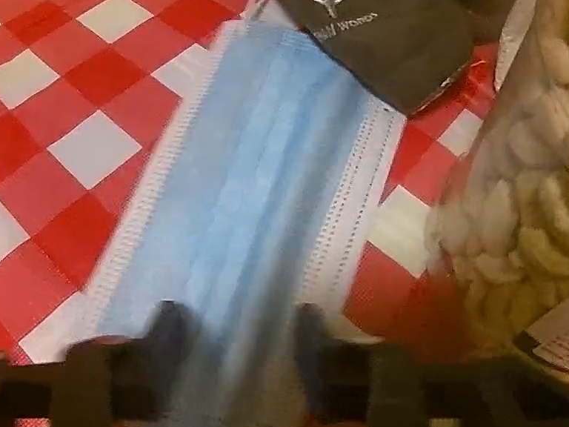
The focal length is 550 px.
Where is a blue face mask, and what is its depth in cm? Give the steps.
Position in the image: (227, 211)
Opposite edges: (135, 192), (344, 290)
Size in the image = √((344 − 135)² + (290 − 192)²) = 231 px
Real size ≈ 8.0 cm
Distance from the camera = focal length × real size ÷ size in the image = 550 × 8.0 ÷ 231 = 19.0 cm
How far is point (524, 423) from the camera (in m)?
0.07
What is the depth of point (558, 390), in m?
0.08
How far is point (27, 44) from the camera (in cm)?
23.6
